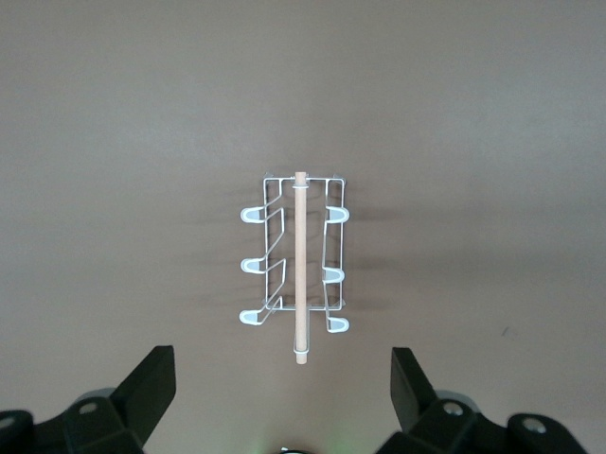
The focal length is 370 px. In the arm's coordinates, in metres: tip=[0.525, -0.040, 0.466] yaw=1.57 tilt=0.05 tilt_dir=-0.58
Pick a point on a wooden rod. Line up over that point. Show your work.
Wooden rod: pixel (299, 175)
Going straight down, the gripper lands at: (304, 249)
Gap right in the picture ≈ -0.005 m
Gap up in the picture ≈ 0.092 m
Picture right, in the arm's axes = (cos(yaw), sin(yaw)) = (cos(1.57), sin(1.57)) = (0.001, 1.000)
Picture up, in the arm's axes = (-sin(yaw), cos(yaw)) = (-1.000, 0.001)
Move = gap right × picture right + gap up × picture up = -0.005 × (0.001, 1.000) + 0.092 × (-1.000, 0.001) = (-0.092, -0.005) m
New position = tip + move = (0.525, -0.040) + (-0.092, -0.005) = (0.433, -0.045) m
Length of the move = √((-0.092)² + (-0.005)²) = 0.092 m
Lined up before the move (within 0.02 m)? 0.092 ≥ 0.02, so no
